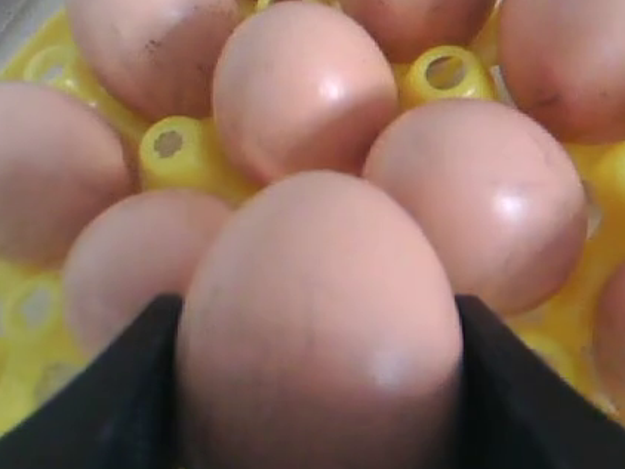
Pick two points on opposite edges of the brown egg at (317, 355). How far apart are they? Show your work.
True size ≈ 3.8 cm
Endpoints: (178, 355), (461, 355)
Size in the image = 461 − 178 = 283 px
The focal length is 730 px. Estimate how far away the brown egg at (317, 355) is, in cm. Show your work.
Distance from the camera = focal length × true size ÷ size in the image = 730 × 3.8 ÷ 283 = 9.8 cm
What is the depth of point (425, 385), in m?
0.09
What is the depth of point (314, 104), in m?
0.15
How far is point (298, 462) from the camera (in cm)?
9.0
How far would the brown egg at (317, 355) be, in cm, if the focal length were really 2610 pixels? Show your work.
Distance from the camera = focal length × true size ÷ size in the image = 2610 × 3.8 ÷ 283 = 35.0 cm
